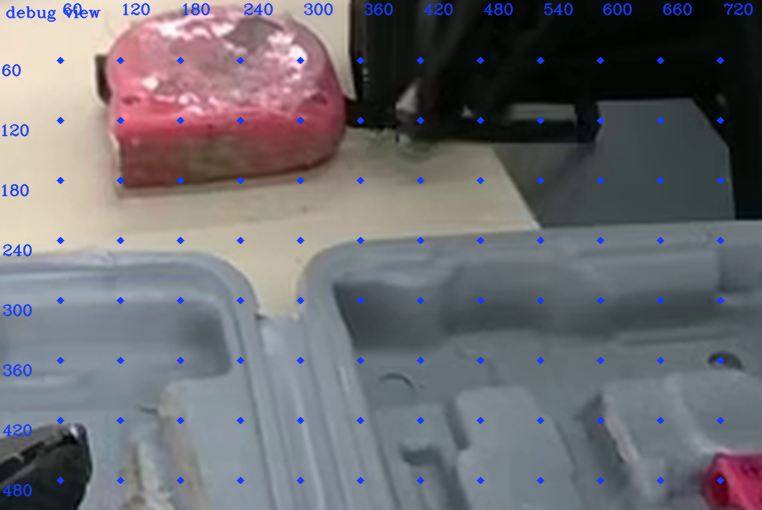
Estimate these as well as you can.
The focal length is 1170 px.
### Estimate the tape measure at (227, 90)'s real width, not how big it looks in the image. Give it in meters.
0.058

